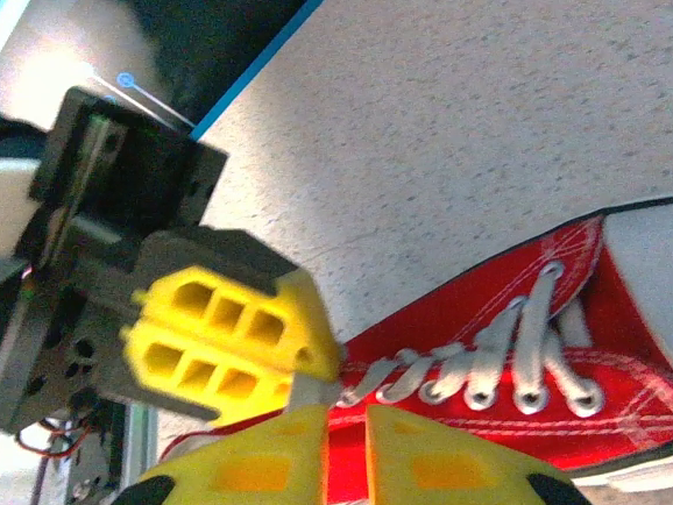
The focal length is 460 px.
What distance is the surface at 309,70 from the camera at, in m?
That's 0.42 m.
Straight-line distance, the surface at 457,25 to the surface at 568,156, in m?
About 0.15 m apart.
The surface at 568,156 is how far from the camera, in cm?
Close to 21 cm.
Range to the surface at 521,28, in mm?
265 mm or so.
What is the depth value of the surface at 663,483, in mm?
The depth is 127 mm.
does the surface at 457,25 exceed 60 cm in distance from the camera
no
